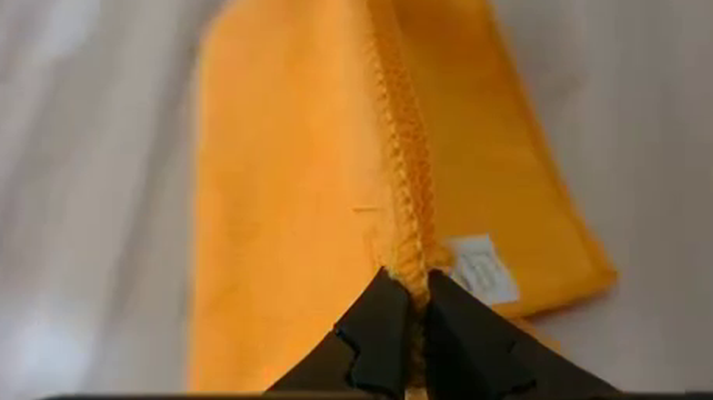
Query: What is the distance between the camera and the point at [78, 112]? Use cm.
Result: 28.6
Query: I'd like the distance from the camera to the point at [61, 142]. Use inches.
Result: 11.0
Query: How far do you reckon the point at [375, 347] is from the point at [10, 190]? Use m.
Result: 0.285
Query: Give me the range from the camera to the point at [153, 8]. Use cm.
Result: 30.5
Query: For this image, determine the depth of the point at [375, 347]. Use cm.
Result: 6.9
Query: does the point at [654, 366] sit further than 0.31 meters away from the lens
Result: no
